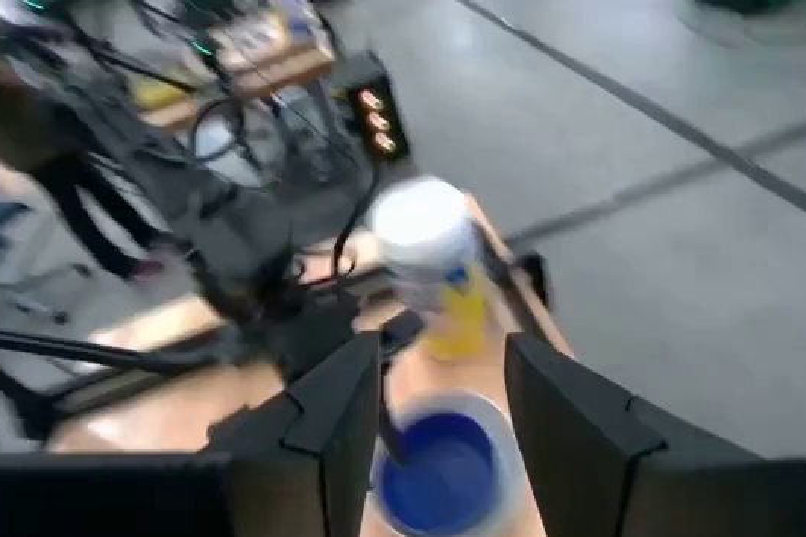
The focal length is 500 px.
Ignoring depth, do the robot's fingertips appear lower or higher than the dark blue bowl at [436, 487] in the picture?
Higher
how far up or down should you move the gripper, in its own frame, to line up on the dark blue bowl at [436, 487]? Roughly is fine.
Down 32 centimeters
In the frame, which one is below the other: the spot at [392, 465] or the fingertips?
The spot at [392, 465]
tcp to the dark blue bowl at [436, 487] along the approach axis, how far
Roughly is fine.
Approximately 29 centimeters
